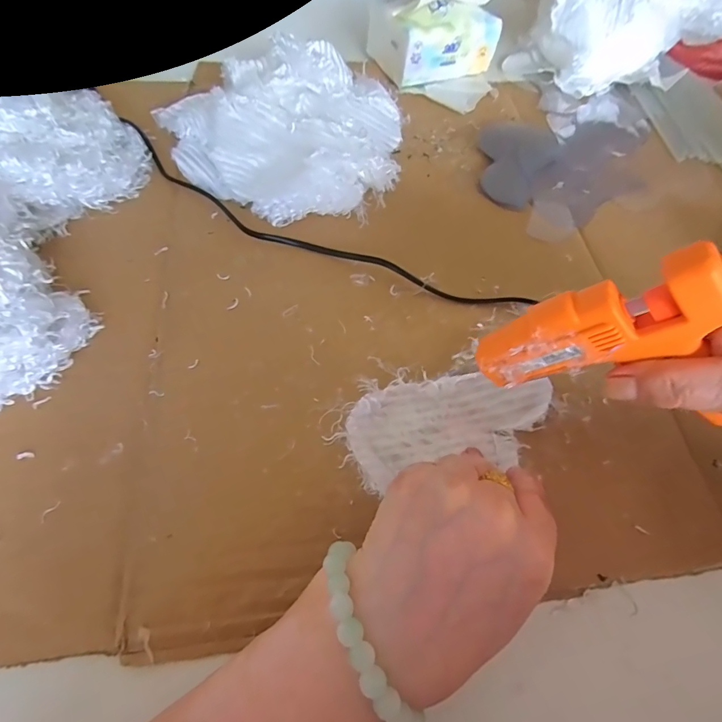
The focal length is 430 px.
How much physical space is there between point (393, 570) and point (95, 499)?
177 mm

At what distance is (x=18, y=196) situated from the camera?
31.6cm

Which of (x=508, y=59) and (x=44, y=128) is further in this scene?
(x=508, y=59)

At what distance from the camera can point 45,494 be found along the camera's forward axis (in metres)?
0.24

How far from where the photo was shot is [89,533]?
236 millimetres

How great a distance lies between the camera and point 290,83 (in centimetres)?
39.6

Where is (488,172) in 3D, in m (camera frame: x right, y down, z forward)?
(0.120, -0.177, 0.405)

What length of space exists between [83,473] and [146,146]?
0.991 ft

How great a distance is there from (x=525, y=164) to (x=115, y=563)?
0.45m

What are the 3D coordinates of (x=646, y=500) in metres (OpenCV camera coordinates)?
(0.174, 0.085, 0.263)

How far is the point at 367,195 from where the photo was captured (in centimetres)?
37.2

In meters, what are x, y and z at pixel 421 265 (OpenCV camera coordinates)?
(0.048, -0.076, 0.344)

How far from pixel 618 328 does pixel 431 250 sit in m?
0.19

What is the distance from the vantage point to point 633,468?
27.3 cm

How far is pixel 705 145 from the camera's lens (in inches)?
17.61

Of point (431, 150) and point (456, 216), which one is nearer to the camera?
point (456, 216)

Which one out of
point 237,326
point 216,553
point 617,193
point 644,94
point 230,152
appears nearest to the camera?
point 216,553

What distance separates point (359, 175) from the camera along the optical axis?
365mm

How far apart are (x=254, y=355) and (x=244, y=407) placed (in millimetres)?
40

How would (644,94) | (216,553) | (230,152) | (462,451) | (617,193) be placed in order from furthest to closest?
(644,94)
(617,193)
(230,152)
(462,451)
(216,553)

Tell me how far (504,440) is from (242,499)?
16.3cm

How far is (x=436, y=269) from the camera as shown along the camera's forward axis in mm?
343

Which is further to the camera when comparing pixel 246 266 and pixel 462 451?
pixel 246 266
